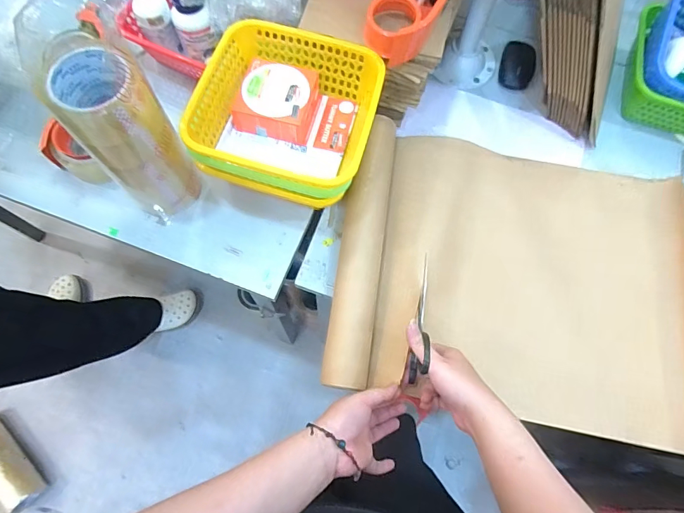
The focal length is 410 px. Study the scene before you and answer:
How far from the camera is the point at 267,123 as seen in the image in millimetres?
561

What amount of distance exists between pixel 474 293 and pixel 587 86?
0.349 m

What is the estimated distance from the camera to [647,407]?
570 millimetres

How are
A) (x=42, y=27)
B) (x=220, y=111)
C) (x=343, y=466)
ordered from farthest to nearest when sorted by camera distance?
(x=42, y=27) → (x=220, y=111) → (x=343, y=466)

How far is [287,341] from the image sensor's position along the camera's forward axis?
130.4 cm

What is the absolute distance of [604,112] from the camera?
733 millimetres

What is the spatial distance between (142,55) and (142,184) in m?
0.308

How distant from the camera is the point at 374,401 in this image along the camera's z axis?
47.5 cm

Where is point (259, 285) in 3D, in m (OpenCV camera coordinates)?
(-0.122, 0.043, 0.611)

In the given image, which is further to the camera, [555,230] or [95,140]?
[555,230]

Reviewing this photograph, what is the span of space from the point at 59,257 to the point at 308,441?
1.400 m

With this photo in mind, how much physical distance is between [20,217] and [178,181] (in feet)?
3.487

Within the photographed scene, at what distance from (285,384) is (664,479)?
1090mm

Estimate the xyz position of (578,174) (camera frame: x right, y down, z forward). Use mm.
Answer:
(399, -139, 696)

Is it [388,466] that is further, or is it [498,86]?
[498,86]

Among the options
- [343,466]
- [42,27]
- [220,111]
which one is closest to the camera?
[343,466]

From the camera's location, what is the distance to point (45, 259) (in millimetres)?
1402

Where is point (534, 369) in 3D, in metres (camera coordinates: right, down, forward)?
(0.278, 0.162, 0.597)

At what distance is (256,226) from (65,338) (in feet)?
2.351

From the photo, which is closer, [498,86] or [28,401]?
[498,86]

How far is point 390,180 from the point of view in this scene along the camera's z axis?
0.642 meters

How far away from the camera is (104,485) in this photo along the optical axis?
1.201m

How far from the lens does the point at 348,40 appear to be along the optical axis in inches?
22.56
